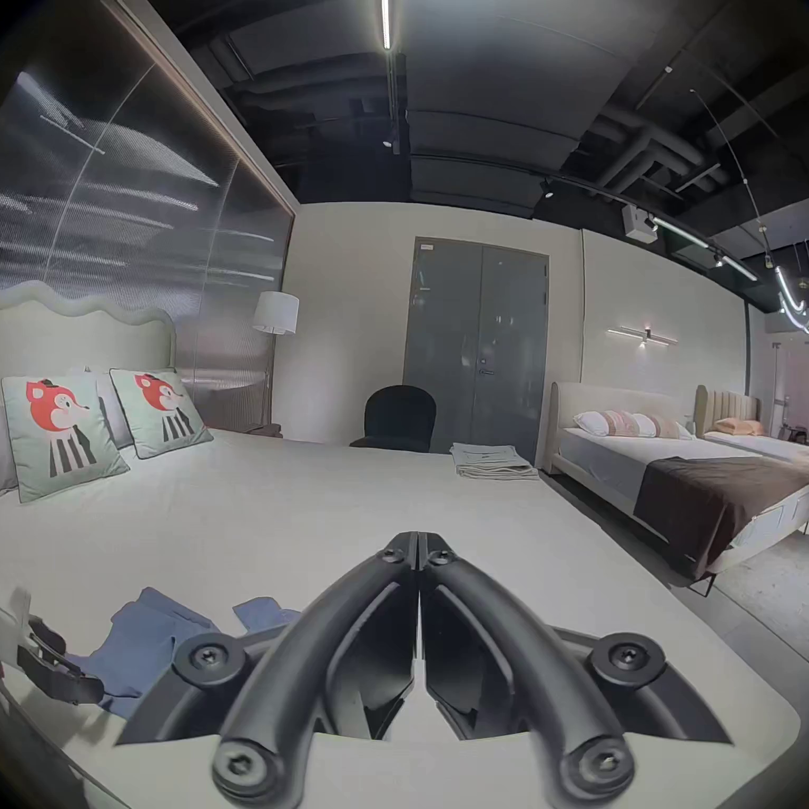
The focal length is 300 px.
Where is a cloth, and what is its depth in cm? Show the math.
Position in the image: (473, 459)
Opposite edges: (454, 459), (530, 464)
Size in the image = sqrt((530 - 454)**2 + (464 - 459)**2) = 76 px
True size ~ 29.3 cm
Distance = focal length * true size / size in the image = 300 * 29.3 / 76 = 115.7 cm
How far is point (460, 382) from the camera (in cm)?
290.2
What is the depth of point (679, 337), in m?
2.881
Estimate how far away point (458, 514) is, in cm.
72.5
